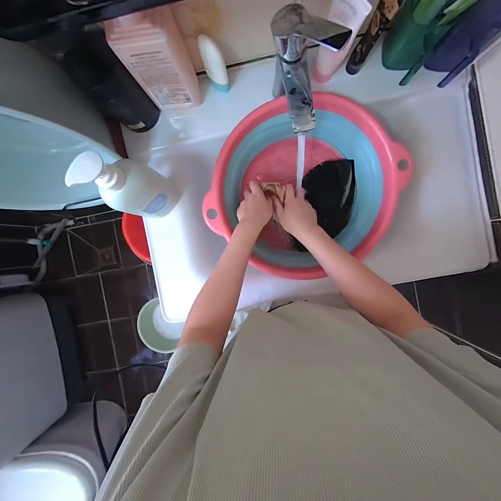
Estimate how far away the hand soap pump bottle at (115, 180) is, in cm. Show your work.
Edges: (71, 162), (176, 205)
Real size: about 19.2 cm
Apparent size = sqrt((176 - 71)^2 + (205 - 162)^2) = 113 px
Focal length: about 230 px
Distance from the camera = focal length * real size / apparent size = 230 * 19.2 / 113 = 39.1 cm
